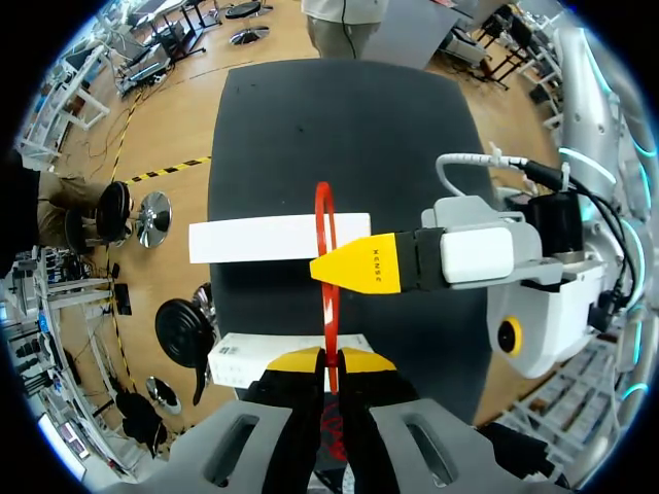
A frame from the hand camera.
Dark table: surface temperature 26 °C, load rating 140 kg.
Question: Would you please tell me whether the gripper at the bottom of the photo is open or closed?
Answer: Closed on a red strip

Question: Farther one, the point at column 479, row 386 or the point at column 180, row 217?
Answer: The point at column 180, row 217

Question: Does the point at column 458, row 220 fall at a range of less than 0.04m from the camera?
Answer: No

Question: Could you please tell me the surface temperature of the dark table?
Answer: 26 °C

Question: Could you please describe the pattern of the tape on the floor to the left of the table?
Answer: Part of the tape has black and yellow stripes.

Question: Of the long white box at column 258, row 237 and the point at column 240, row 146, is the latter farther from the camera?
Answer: Yes

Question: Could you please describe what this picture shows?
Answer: A wrist camera looks down on a dark table with white box-like items, where a gripper holds a red strip and a second robot arm reaches in from the right, with a cluttered workspace around them.

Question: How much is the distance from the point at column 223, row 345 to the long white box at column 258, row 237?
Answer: 0.210m

